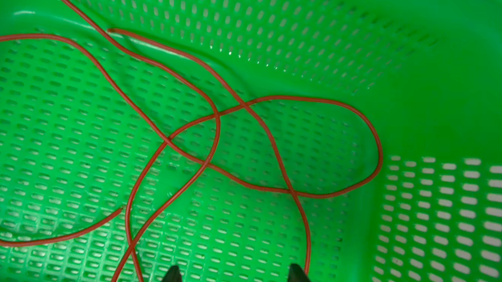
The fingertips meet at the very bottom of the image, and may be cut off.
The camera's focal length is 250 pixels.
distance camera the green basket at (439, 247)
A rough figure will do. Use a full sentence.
The distance between the lens and the green basket at (439, 247) is 16 centimetres.
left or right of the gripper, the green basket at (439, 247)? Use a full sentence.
In this image, the green basket at (439, 247) sits on the gripper's right.
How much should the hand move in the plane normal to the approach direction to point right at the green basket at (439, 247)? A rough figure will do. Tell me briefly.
You'd move 13 centimetres to the right and 4 centimetres down.
